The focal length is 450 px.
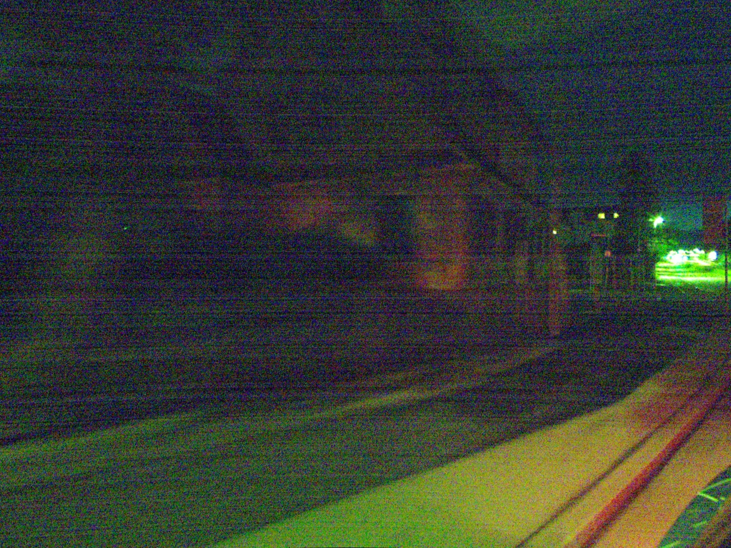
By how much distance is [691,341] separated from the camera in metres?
9.50

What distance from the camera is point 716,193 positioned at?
17262 mm

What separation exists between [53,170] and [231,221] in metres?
8.98

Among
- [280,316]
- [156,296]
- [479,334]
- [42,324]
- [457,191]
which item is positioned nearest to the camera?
[42,324]

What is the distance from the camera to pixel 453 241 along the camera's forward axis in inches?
492

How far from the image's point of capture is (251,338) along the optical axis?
264 inches

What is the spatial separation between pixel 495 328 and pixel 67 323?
6927 millimetres

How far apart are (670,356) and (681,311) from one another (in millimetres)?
10147

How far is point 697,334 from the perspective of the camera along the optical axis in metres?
10.5

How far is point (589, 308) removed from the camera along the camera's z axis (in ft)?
56.6

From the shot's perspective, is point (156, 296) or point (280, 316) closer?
point (280, 316)

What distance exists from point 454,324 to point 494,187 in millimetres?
7399

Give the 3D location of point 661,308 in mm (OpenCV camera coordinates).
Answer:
(10809, 1209, 17019)

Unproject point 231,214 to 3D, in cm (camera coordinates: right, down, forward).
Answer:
(-430, -183, 1437)

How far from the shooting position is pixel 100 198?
5630 mm

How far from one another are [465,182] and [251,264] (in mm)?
6025

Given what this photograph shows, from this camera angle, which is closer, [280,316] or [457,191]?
[280,316]

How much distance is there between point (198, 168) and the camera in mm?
14391

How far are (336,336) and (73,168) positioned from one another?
405cm

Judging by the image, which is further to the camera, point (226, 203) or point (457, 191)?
point (226, 203)

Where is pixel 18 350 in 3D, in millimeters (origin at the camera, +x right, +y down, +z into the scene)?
(-4122, 877, 5249)

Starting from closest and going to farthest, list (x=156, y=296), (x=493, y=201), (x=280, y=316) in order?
(x=280, y=316) < (x=156, y=296) < (x=493, y=201)

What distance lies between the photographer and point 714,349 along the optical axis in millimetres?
8720
